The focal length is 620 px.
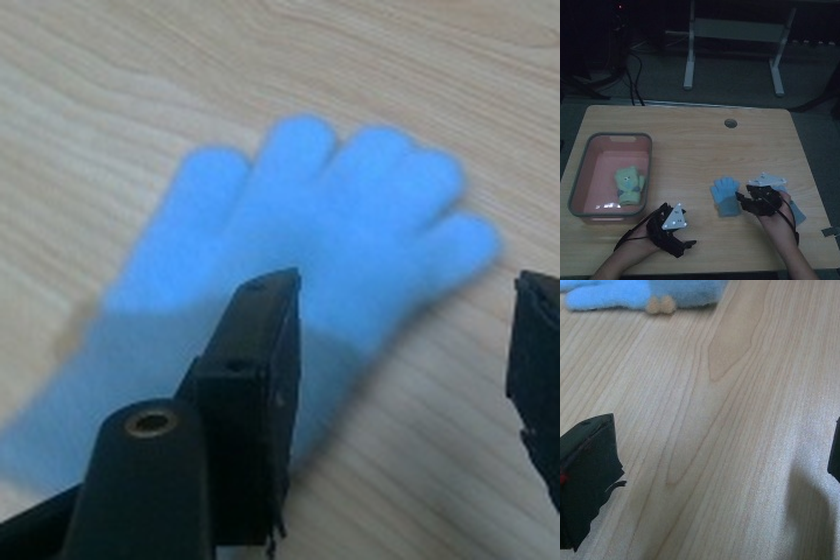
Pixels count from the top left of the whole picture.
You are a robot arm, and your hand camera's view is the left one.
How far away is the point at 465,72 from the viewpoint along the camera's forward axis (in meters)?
0.203

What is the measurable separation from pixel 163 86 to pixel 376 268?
0.103 metres

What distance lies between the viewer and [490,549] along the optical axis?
0.130m

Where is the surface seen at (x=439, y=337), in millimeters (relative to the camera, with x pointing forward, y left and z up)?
(156, -41, -15)

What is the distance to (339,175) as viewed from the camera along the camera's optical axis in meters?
0.171

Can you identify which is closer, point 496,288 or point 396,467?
point 396,467

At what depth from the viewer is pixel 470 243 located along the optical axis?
160mm

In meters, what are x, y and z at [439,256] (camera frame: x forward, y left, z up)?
(0.157, -0.042, 0.006)

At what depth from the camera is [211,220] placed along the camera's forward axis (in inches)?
6.63

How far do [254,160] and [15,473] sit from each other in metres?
0.103

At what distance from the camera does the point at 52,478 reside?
0.401ft

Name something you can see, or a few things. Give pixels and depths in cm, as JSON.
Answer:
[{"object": "blue glove", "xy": [300, 254], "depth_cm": 15.7}]

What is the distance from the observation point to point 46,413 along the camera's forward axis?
0.431 feet

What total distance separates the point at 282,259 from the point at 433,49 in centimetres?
10.4

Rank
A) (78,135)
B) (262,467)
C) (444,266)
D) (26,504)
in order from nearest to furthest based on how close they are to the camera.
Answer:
(262,467) < (26,504) < (444,266) < (78,135)

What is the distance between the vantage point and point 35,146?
0.644ft

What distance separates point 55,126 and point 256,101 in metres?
0.063

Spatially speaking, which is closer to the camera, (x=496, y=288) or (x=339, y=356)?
(x=339, y=356)
